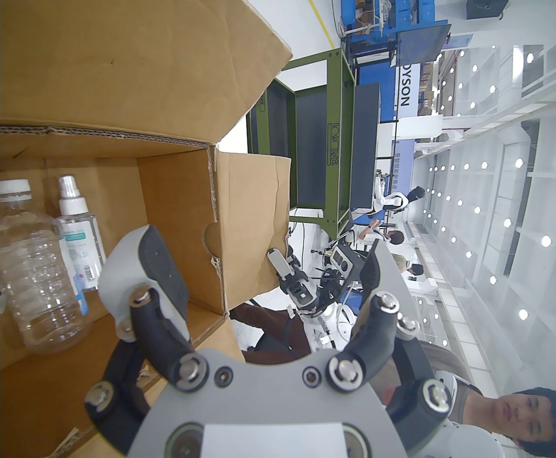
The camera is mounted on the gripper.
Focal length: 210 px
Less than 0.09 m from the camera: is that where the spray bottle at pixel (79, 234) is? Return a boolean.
false
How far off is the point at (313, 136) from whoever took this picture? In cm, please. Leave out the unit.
117.1
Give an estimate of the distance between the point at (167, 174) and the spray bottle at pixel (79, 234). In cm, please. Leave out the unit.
12.3
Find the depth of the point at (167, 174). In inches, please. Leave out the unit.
10.9
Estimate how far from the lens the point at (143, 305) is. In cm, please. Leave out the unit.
7.3
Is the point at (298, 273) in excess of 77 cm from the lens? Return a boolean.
false
